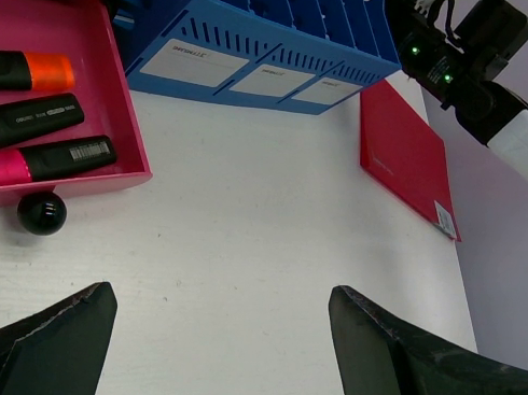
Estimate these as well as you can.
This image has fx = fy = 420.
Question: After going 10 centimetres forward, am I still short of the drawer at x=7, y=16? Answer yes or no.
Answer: Yes.

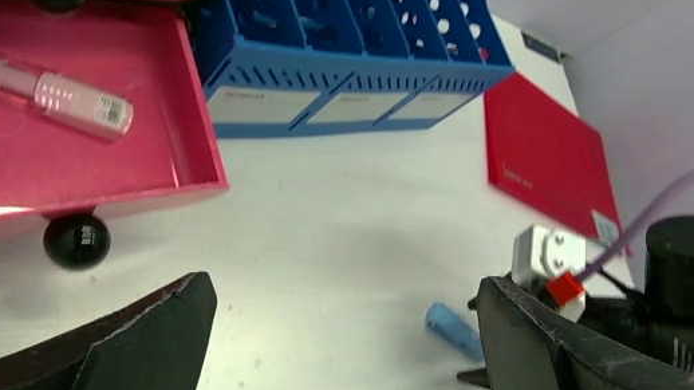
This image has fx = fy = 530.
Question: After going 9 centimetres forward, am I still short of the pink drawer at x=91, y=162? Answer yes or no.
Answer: Yes.

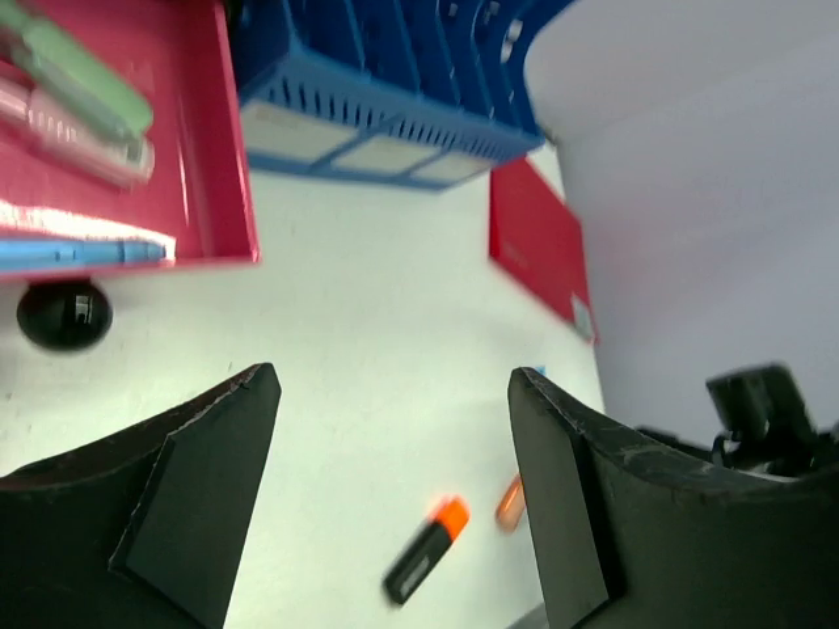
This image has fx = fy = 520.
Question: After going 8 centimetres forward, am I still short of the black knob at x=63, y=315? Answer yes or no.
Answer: No.

